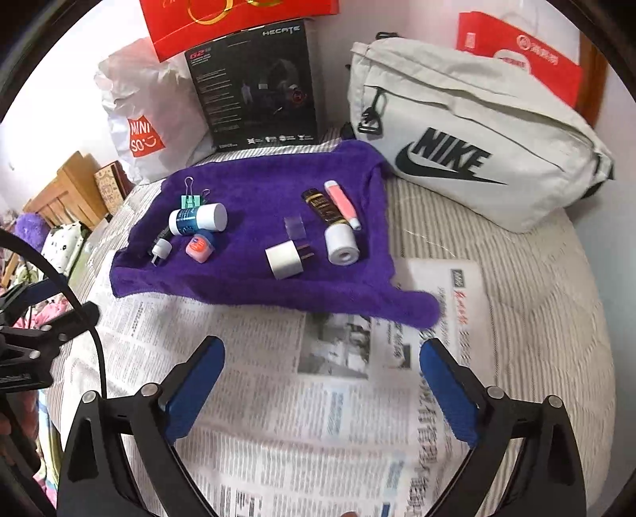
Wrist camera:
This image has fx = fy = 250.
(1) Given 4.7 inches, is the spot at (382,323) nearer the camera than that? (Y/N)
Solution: N
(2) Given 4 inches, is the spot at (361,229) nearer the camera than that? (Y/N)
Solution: N
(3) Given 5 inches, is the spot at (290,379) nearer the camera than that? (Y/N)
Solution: N
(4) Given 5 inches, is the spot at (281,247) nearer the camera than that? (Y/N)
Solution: N
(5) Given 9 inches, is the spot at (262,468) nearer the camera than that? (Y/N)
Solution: Y
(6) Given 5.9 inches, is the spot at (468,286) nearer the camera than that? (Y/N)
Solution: N
